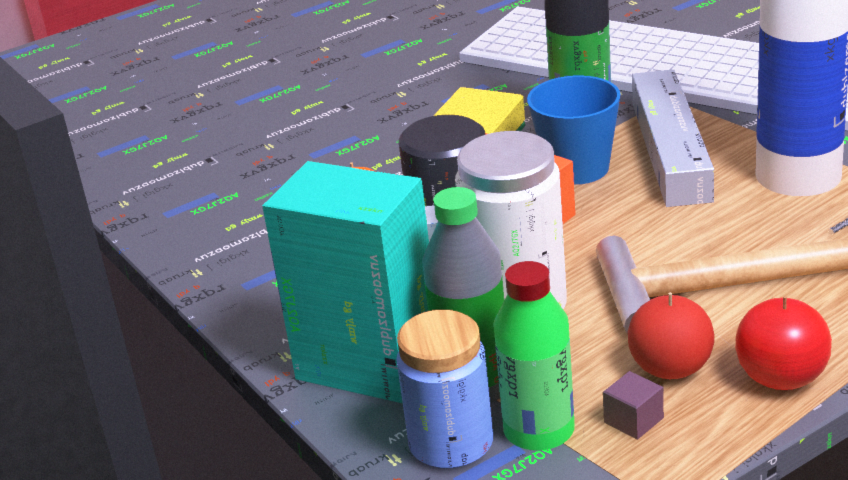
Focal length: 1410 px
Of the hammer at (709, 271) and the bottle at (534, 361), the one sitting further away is the hammer.
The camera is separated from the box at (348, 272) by 1019 millimetres.
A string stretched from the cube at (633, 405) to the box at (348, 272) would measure 223 millimetres.
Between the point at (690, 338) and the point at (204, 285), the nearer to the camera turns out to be the point at (690, 338).
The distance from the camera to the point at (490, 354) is 1037 millimetres.
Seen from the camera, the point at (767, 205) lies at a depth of 1250 millimetres.
